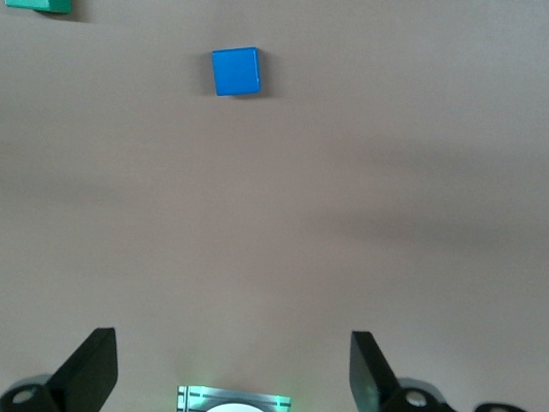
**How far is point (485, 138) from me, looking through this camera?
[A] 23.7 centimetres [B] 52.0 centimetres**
[B] 52.0 centimetres

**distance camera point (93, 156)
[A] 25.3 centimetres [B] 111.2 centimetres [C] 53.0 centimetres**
[C] 53.0 centimetres

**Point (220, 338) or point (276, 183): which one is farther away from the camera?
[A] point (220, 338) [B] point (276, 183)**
[A] point (220, 338)

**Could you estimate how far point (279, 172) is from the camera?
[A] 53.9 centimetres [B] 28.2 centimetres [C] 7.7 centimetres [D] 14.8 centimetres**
[A] 53.9 centimetres

